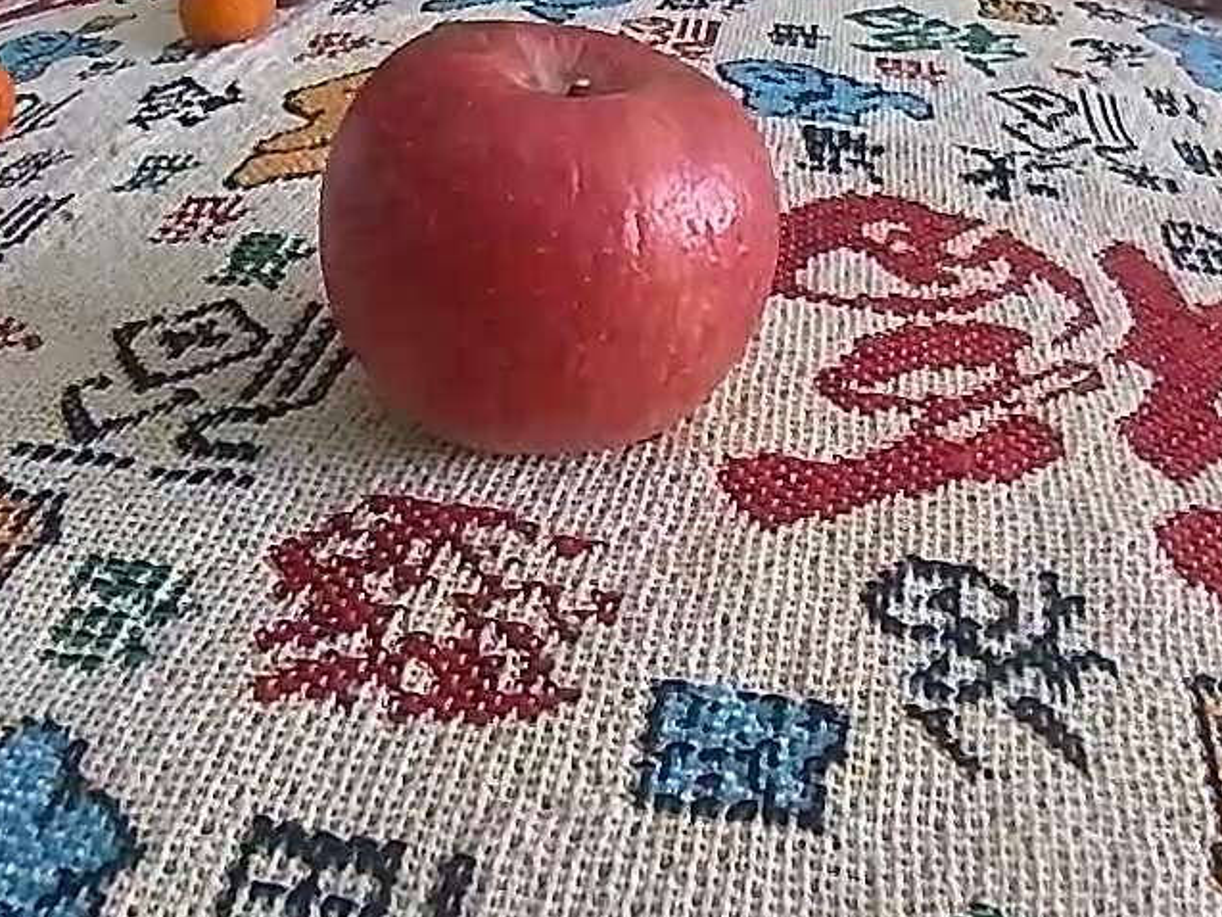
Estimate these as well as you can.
<question>Tell me if the red apple would slide into a 5 cm opening without touching the sides. True or false?</question>
<answer>False.</answer>
